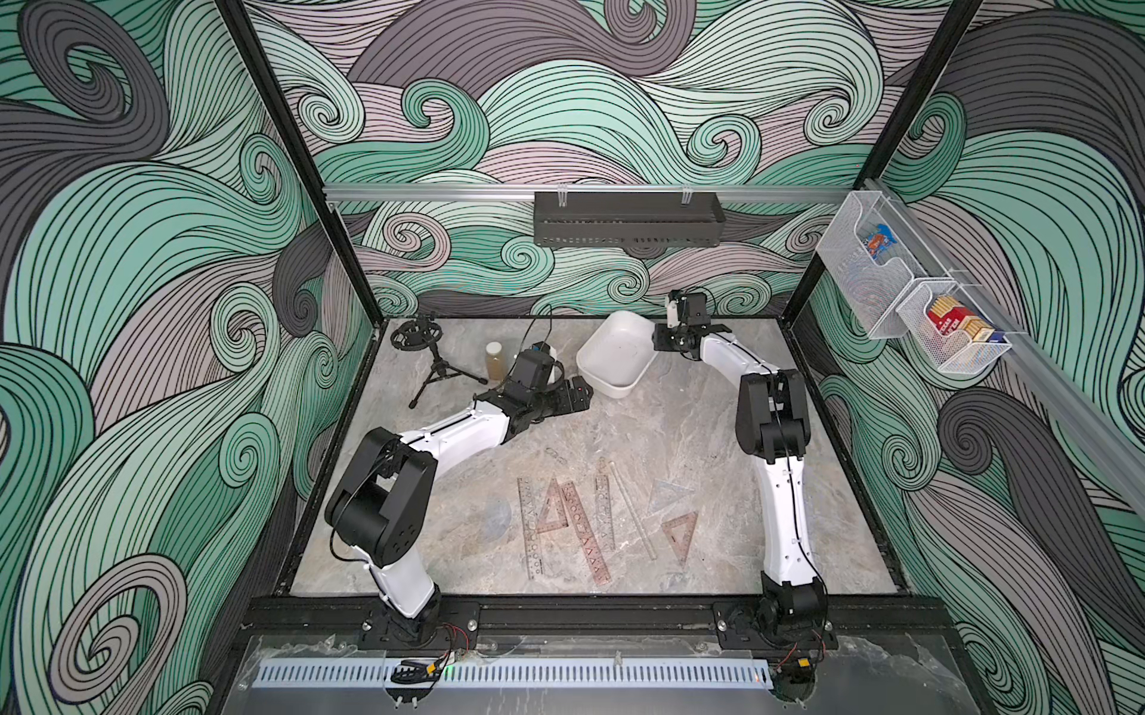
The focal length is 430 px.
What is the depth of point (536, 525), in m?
0.861
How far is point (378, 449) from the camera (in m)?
0.489
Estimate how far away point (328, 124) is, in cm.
87.5
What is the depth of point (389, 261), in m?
1.151
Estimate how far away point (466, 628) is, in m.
0.740
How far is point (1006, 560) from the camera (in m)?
0.668
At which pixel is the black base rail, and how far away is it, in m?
(266, 615), 0.763 m
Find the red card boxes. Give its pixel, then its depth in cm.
(948, 314), 67.5 cm
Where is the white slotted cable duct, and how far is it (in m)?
(733, 672), 0.712 m
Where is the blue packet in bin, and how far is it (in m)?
(883, 236), 0.850 m
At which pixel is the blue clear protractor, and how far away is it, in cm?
(497, 513), 88.3 cm
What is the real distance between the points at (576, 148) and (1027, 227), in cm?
75.2
